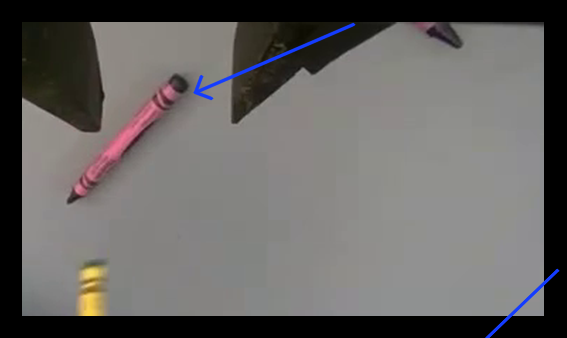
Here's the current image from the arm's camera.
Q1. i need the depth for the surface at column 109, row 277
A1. Measured from the camera, the surface at column 109, row 277 is 246 millimetres away.

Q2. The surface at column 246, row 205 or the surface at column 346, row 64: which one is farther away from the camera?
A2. Comparing how far the surface at column 246, row 205 and the surface at column 346, row 64 are from the camera, the farther is the surface at column 246, row 205.

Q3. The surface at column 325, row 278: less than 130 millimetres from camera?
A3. No

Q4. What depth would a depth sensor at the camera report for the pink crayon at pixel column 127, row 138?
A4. Measured from the camera, the pink crayon at pixel column 127, row 138 is 203 millimetres away.

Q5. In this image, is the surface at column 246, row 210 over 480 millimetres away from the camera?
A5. No

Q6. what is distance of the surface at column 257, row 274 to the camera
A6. The z-distance from the camera to the surface at column 257, row 274 is 233 millimetres.

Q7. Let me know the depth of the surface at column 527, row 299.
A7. The distance between the lens and the surface at column 527, row 299 is 220 millimetres.

